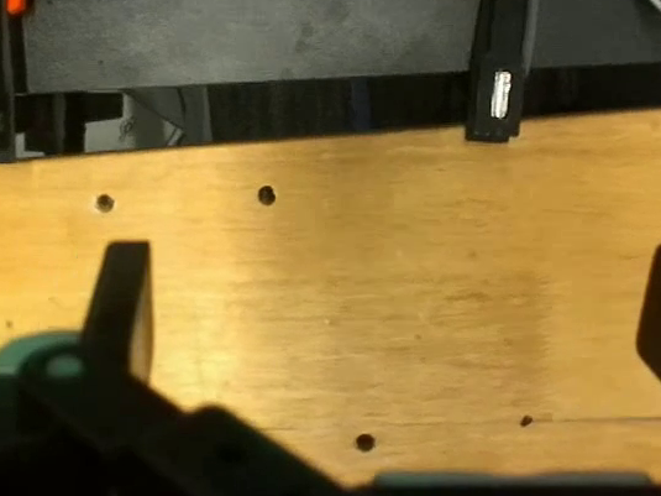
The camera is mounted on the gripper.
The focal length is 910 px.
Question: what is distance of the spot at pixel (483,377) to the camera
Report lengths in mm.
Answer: 461 mm

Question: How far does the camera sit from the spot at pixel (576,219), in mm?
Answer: 451 mm

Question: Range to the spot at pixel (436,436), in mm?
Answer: 465 mm

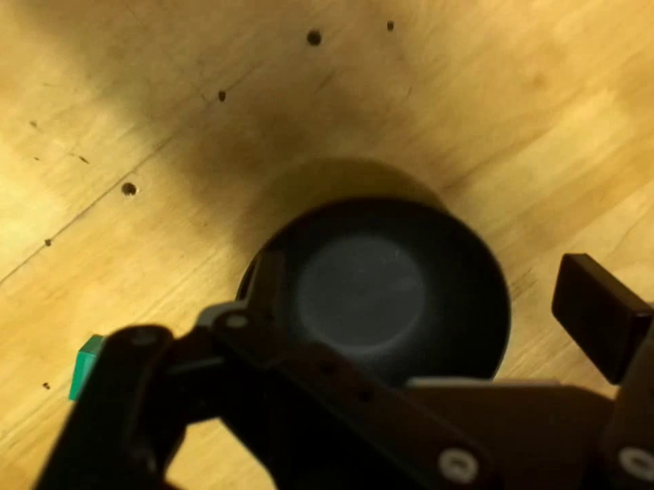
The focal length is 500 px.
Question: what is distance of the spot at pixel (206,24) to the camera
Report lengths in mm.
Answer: 331 mm

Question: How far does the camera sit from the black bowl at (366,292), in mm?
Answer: 364 mm

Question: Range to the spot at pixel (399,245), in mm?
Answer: 353 mm

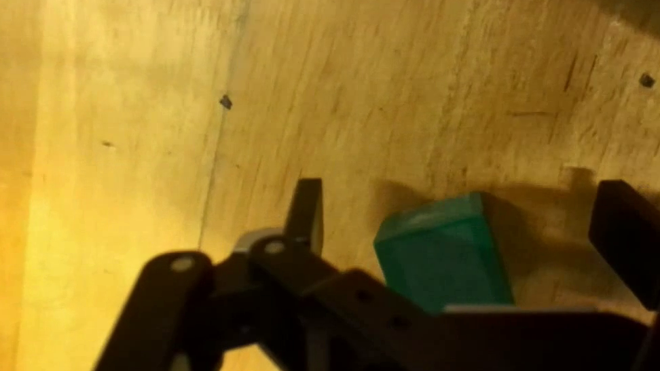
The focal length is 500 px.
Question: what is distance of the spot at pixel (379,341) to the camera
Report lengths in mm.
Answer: 79 mm

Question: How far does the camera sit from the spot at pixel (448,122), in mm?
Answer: 183 mm

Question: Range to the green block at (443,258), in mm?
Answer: 161 mm

